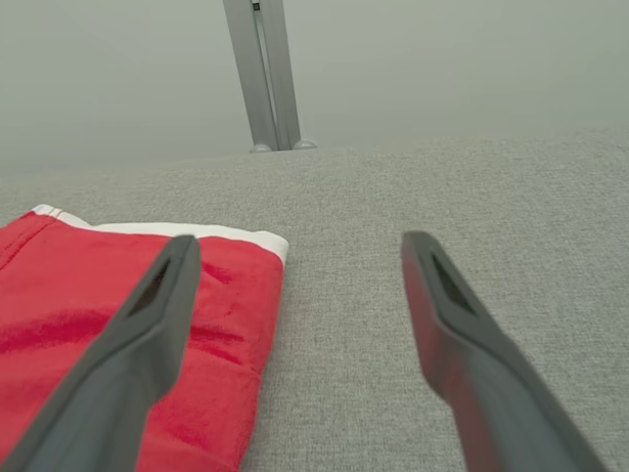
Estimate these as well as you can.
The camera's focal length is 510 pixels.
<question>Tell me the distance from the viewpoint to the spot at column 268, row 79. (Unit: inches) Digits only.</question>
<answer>28.1</answer>
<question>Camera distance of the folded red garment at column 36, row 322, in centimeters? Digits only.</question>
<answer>21.5</answer>
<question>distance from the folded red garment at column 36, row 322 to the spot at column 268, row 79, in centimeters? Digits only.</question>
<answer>56.7</answer>
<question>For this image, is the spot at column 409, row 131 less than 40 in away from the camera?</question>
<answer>Yes.</answer>
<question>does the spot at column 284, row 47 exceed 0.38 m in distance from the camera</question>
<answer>Yes.</answer>
